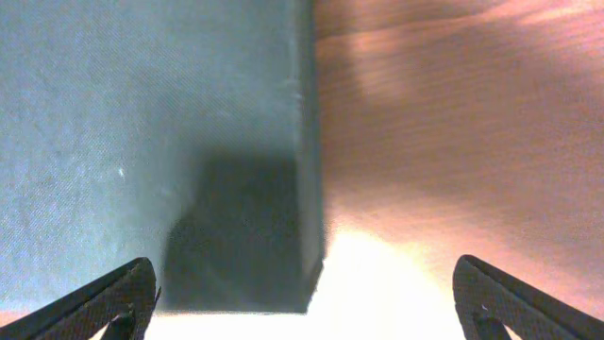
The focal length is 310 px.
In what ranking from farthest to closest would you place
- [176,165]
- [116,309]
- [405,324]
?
[405,324], [176,165], [116,309]

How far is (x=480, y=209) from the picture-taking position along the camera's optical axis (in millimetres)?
170

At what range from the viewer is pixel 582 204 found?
0.533 feet

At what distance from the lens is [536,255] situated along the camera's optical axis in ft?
0.54

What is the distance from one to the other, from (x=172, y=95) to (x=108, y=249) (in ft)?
0.19

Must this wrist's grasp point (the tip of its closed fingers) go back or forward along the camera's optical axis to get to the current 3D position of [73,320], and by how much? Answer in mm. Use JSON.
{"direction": "back", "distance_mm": 29}

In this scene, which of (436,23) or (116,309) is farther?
(436,23)

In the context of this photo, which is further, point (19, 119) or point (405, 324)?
point (405, 324)

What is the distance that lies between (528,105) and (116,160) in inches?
8.17

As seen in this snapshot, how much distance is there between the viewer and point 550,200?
16.5 centimetres

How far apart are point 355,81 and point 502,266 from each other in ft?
0.44

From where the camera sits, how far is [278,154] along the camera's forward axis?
10.2 centimetres

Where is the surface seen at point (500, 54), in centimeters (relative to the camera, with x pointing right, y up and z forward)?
(11.7, 6.6, 17.6)

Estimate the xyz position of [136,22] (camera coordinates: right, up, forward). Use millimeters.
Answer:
(-61, 55, 115)

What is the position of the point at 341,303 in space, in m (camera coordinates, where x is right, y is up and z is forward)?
(0.024, -0.078, 0.176)

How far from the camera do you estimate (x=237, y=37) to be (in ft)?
0.35

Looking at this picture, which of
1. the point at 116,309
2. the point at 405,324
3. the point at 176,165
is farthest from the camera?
the point at 405,324

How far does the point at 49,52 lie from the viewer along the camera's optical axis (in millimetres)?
119

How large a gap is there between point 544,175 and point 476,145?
38 millimetres

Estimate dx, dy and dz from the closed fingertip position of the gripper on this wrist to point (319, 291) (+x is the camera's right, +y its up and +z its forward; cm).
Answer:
(1.2, -3.7, 8.3)

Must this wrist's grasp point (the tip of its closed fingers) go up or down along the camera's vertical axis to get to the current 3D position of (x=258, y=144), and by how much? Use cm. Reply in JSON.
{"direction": "up", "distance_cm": 4.3}

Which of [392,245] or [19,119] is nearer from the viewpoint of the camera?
[19,119]

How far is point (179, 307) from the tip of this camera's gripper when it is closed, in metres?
0.04

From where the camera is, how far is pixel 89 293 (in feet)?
0.24

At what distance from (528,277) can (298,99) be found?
15.9cm

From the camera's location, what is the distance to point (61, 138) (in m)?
0.11
